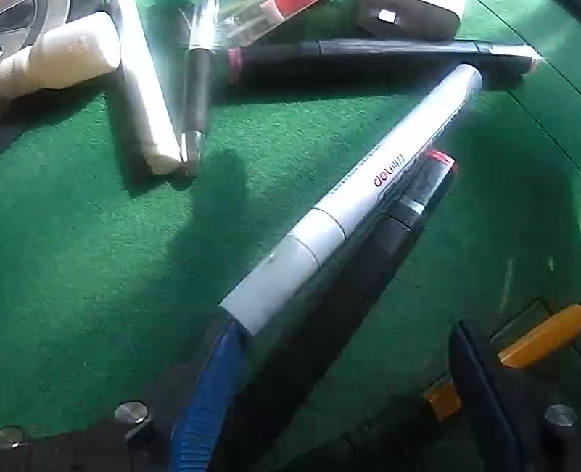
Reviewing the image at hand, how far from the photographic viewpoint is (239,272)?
140mm

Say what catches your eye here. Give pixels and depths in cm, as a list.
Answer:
- yellow pen (547, 333): 12.7 cm
- small white bottle (60, 62): 15.3 cm
- green table (25, 290): 13.2 cm
- black marker (337, 319): 12.7 cm
- white marker (351, 209): 13.1 cm

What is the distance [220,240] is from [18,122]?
109 millimetres

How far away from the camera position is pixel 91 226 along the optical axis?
144 mm

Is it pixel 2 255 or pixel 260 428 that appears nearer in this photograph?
pixel 260 428

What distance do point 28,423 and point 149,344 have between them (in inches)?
1.96

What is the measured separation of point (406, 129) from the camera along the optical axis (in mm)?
149

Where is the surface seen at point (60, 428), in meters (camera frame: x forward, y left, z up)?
(0.114, 0.071, -0.058)

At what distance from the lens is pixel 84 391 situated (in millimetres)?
120

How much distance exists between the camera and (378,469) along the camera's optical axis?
11.5 cm

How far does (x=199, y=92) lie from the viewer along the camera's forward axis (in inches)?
6.21

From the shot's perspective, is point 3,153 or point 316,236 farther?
point 3,153

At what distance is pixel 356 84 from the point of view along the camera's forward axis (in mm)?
180

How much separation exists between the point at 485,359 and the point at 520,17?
0.228m

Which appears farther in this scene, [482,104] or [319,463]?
[482,104]

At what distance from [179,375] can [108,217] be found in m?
0.080

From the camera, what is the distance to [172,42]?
0.618 feet

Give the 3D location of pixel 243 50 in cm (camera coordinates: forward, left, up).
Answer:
(16.6, 2.0, 7.3)
